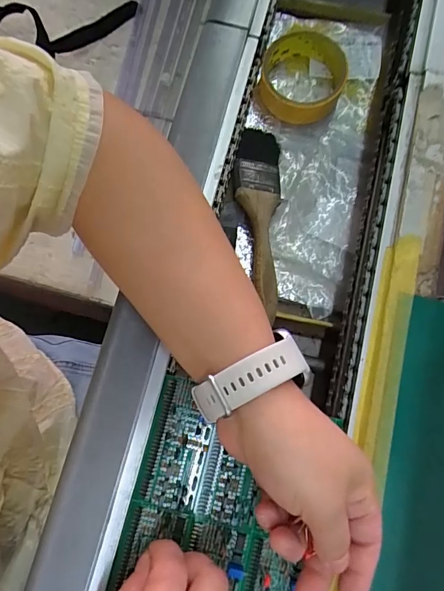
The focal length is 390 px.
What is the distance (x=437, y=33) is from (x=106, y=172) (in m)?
0.310

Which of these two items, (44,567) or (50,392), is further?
(50,392)

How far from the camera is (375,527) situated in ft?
0.690

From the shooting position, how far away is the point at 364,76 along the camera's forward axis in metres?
0.425

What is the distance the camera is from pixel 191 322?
22.3 centimetres

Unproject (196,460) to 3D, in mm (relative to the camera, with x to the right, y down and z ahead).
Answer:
(-17, 112, 264)

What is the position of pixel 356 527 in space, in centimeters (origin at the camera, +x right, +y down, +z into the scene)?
(7.3, 12.6, 21.1)

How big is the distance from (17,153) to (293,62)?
0.349 metres

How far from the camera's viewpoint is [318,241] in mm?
378

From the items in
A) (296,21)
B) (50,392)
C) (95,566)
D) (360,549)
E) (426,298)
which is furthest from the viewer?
(296,21)

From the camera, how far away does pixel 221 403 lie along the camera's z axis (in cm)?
20.6

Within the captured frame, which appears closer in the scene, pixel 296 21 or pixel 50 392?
pixel 50 392

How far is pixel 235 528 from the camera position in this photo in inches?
10.08

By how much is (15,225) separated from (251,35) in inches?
9.87

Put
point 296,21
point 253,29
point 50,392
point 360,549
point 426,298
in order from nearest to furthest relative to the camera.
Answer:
point 360,549 < point 426,298 < point 253,29 < point 50,392 < point 296,21

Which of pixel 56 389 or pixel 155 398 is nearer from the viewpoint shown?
pixel 155 398

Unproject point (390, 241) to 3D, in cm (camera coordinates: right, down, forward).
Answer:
(12.8, -4.1, 29.5)

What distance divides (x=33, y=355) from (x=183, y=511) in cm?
25.6

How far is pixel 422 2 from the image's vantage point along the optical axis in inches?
13.65

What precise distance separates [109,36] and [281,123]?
0.370 m

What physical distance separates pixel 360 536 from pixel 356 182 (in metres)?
0.315

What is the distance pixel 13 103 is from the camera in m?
0.201

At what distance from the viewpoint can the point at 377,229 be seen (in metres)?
0.306
